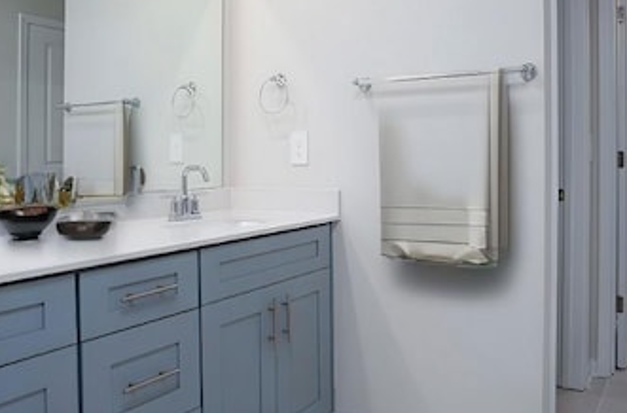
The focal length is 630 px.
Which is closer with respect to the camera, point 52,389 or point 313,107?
point 52,389

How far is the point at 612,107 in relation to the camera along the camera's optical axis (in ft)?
9.61

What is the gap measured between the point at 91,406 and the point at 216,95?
4.66ft

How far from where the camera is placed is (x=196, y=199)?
98.7 inches

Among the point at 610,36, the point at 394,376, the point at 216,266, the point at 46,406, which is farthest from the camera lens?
the point at 610,36

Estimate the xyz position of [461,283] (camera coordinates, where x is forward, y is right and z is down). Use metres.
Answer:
(2.22, 0.52, 0.26)

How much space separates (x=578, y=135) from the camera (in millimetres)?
2815

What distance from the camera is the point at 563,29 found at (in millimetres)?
2793

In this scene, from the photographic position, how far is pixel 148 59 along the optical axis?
2450 mm

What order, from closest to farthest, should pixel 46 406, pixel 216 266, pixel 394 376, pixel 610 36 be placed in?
pixel 46 406
pixel 216 266
pixel 394 376
pixel 610 36

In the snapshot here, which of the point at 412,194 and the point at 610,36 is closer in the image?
the point at 412,194

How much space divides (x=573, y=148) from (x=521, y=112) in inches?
36.6

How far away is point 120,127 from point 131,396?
102 centimetres

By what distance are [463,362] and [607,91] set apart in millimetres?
1558

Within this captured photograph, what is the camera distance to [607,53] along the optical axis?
2.90 metres

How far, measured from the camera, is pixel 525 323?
2097 mm

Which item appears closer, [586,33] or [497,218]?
[497,218]

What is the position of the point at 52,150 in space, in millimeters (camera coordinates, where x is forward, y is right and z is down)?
(2142, -871, -193)

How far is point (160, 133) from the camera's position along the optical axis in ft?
8.20

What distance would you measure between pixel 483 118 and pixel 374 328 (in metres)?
0.91

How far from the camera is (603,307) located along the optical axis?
303cm

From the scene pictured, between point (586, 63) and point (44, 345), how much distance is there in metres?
2.45

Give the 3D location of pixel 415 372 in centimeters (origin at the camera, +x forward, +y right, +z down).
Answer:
(235, 37, 59)
